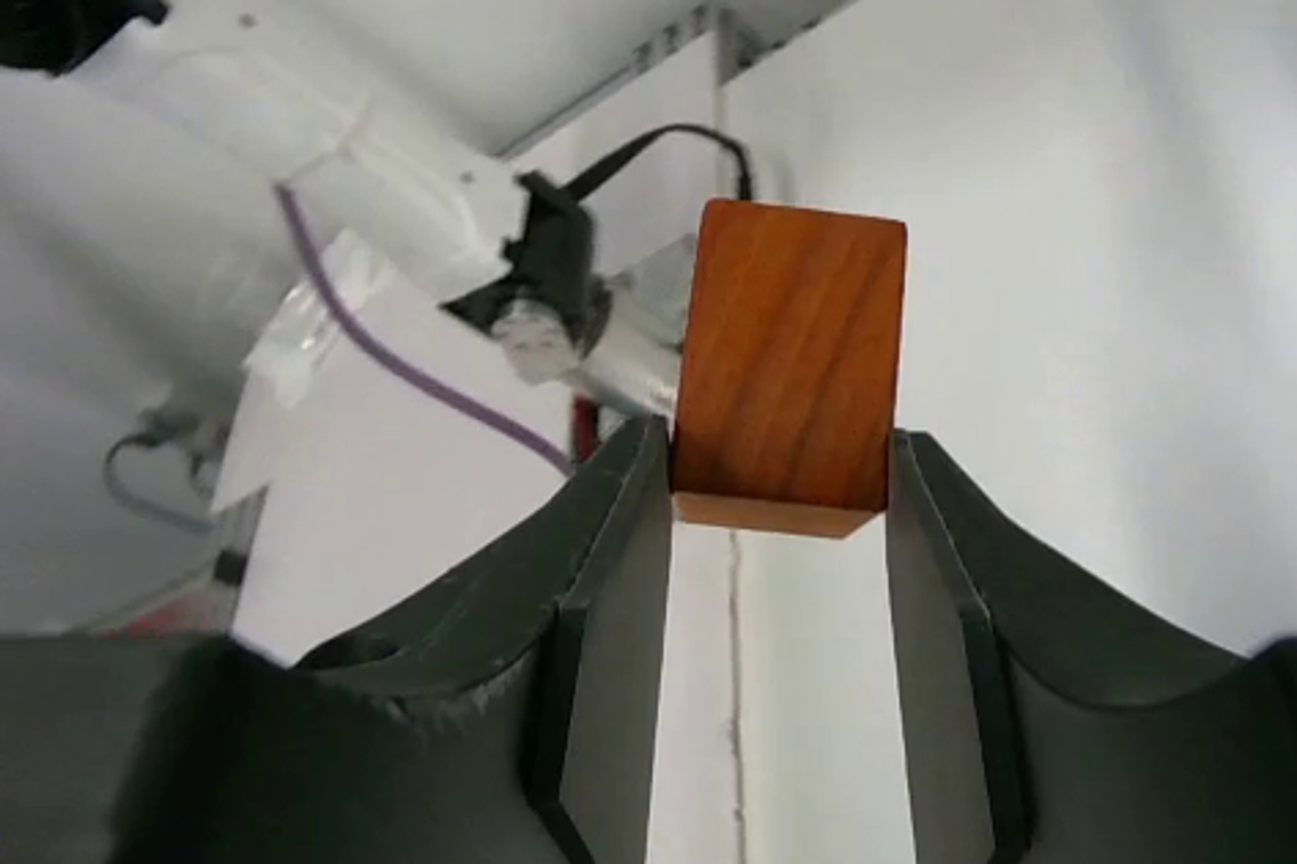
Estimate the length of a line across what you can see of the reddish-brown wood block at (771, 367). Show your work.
Actual size ≈ 2.9 cm
Endpoints: (684, 359), (894, 379)
Size in pixels = √((894 − 684)² + (379 − 359)²) = 211 px
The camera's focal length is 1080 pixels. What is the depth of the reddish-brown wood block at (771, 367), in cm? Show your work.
Depth = focal length × actual size / size in pixels = 1080 × 2.9 / 211 = 14.8 cm
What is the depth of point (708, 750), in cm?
51.9
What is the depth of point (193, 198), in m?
0.991
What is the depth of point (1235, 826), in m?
0.041
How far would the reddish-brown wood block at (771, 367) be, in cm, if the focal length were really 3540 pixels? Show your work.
Depth = focal length × actual size / size in pixels = 3540 × 2.9 / 211 = 48.7 cm
